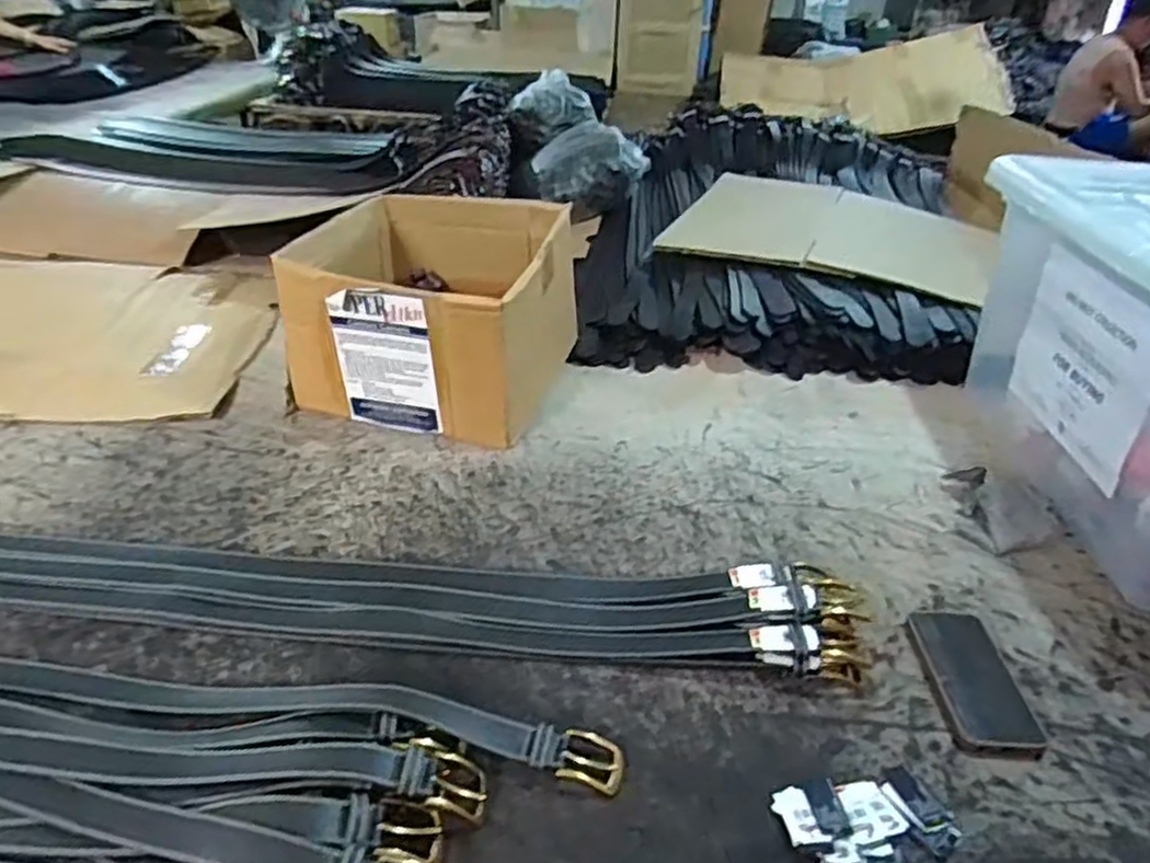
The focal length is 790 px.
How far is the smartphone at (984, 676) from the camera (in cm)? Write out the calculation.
Edge pixels: (930, 611), (1011, 757)
Real span across the line of sight ≈ 16.6 cm
Span in pixels = √((1011 − 930)² + (757 − 611)²) = 167 px
Distance = focal length × real span / span in pixels = 790 × 16.6 / 167 = 78.5 cm
